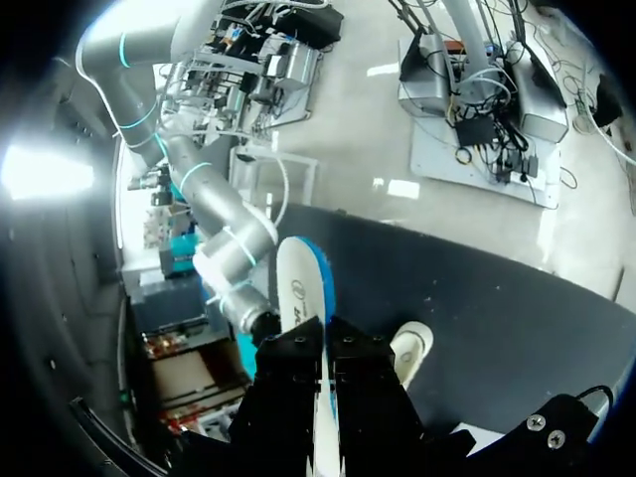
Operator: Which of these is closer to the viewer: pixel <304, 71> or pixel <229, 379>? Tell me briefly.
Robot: Between pixel <304, 71> and pixel <229, 379>, the one more in the foreground is pixel <304, 71>.
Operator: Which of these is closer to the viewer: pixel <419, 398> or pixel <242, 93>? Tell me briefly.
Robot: Between pixel <419, 398> and pixel <242, 93>, the one more in the foreground is pixel <419, 398>.
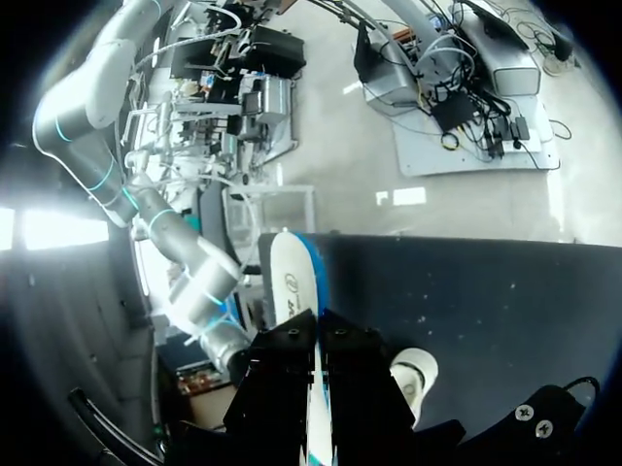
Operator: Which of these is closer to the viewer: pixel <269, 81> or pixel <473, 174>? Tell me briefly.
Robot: Between pixel <269, 81> and pixel <473, 174>, the one more in the foreground is pixel <473, 174>.
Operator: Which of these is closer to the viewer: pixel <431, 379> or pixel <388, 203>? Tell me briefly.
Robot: Between pixel <431, 379> and pixel <388, 203>, the one more in the foreground is pixel <431, 379>.
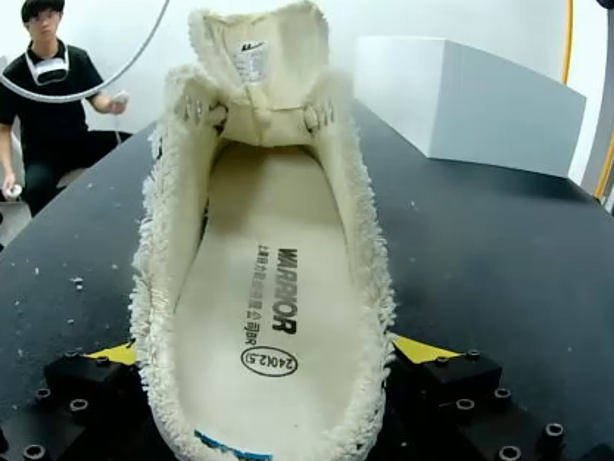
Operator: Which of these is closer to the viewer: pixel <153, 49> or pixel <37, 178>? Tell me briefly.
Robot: Between pixel <153, 49> and pixel <37, 178>, the one more in the foreground is pixel <37, 178>.
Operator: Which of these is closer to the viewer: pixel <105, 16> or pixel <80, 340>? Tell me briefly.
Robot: Between pixel <105, 16> and pixel <80, 340>, the one more in the foreground is pixel <80, 340>.
